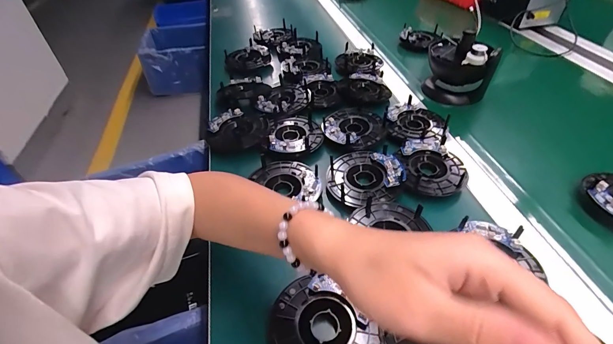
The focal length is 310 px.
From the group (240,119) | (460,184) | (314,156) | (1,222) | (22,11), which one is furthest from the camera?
(22,11)

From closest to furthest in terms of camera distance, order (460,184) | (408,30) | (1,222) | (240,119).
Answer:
(1,222)
(460,184)
(240,119)
(408,30)

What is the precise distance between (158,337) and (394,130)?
0.469m

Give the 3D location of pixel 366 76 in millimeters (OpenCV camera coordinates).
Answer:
(118, -188, 615)

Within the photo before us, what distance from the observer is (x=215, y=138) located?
0.508 m

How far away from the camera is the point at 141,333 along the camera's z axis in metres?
0.452

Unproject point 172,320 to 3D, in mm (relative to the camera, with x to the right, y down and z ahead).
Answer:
(-199, 219, 463)

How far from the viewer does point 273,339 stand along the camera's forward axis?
288 millimetres

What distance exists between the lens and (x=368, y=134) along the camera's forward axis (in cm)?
49.0

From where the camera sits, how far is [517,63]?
88.2 centimetres

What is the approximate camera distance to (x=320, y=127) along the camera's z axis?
1.681ft

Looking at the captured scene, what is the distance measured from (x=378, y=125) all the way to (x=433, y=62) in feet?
0.597

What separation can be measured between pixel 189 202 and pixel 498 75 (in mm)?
964

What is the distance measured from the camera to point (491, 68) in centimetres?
53.6

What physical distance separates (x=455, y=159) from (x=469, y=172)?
27mm

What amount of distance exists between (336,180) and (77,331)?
0.308 meters

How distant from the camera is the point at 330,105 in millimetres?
556

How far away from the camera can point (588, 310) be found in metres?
0.302

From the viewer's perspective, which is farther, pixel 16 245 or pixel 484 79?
pixel 484 79

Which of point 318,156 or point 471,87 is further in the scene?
point 471,87

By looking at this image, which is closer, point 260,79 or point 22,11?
point 260,79

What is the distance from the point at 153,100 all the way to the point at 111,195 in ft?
7.509

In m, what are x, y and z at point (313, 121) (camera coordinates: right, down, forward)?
(0.012, -0.084, 0.522)
